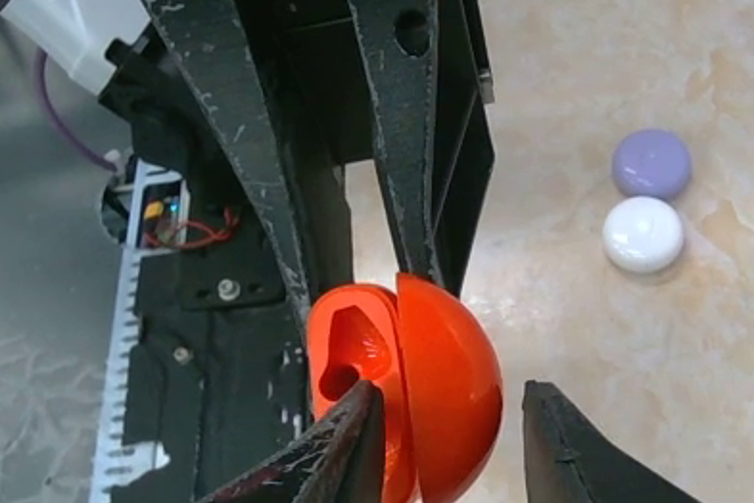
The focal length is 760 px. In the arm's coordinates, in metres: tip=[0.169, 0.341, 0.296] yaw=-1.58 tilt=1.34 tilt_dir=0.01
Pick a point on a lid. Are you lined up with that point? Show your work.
Lid: at (455, 375)
Where the gripper would land if lowered straight down: (458, 396)
Error right in the picture ≈ 0.000 m
Error up in the picture ≈ 0.001 m
Picture right, in the arm's axes = (cos(yaw), sin(yaw)) = (cos(-1.58), sin(-1.58)) = (-0.009, -1.000)
Picture up, in the arm's axes = (-sin(yaw), cos(yaw)) = (1.000, -0.009)
Move = error right · picture right + error up · picture up = 0.000 · (-0.009, -1.000) + 0.001 · (1.000, -0.009) = (0.001, 0.000) m
Target = tip + move = (0.169, 0.341) + (0.001, 0.000) = (0.170, 0.341) m
Length of the move = √(0.001² + 0.000²) = 0.001 m
Lined up (within 0.02 m)? 0.001 < 0.02, so yes
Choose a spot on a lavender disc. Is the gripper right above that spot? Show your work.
Lavender disc: at (651, 164)
Where the gripper would land if lowered straight down: (458, 396)
Error right in the picture ≈ 0.092 m
Error up in the picture ≈ 0.235 m
Picture right, in the arm's axes = (cos(yaw), sin(yaw)) = (cos(-1.58), sin(-1.58)) = (-0.009, -1.000)
Picture up, in the arm's axes = (-sin(yaw), cos(yaw)) = (1.000, -0.009)
Move = error right · picture right + error up · picture up = 0.092 · (-0.009, -1.000) + 0.235 · (1.000, -0.009) = (0.234, -0.094) m
Target = tip + move = (0.169, 0.341) + (0.234, -0.094) = (0.403, 0.247) m
Length of the move = √(0.234² + (-0.094)²) = 0.252 m
Lined up (within 0.02 m)? 0.252 ≥ 0.02, so no
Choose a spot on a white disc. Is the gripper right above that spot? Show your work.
White disc: at (643, 235)
Where the gripper would land if lowered straight down: (458, 396)
Error right in the picture ≈ 0.082 m
Error up in the picture ≈ 0.184 m
Picture right, in the arm's axes = (cos(yaw), sin(yaw)) = (cos(-1.58), sin(-1.58)) = (-0.009, -1.000)
Picture up, in the arm's axes = (-sin(yaw), cos(yaw)) = (1.000, -0.009)
Move = error right · picture right + error up · picture up = 0.082 · (-0.009, -1.000) + 0.184 · (1.000, -0.009) = (0.183, -0.084) m
Target = tip + move = (0.169, 0.341) + (0.183, -0.084) = (0.352, 0.257) m
Length of the move = √(0.183² + (-0.084)²) = 0.201 m
Lined up (within 0.02 m)? 0.201 ≥ 0.02, so no
